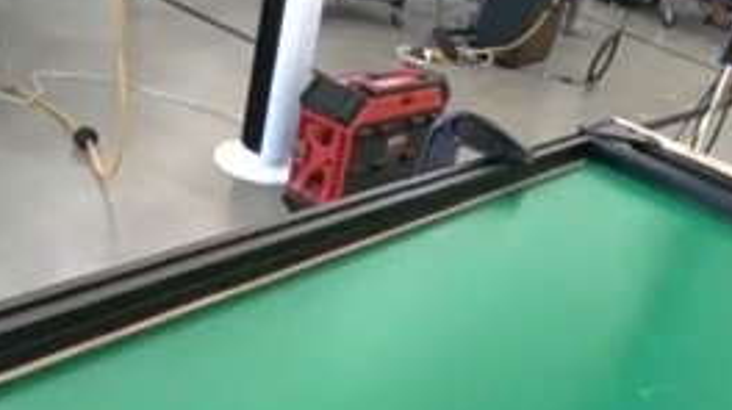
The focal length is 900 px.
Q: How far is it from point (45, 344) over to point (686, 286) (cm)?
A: 40 centimetres.
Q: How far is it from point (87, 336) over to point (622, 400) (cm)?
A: 25 centimetres.
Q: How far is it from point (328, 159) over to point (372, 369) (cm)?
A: 201 centimetres.
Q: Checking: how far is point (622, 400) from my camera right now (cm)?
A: 44 centimetres.
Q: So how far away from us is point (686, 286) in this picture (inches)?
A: 23 inches.
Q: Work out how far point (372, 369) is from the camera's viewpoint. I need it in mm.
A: 419 millimetres.
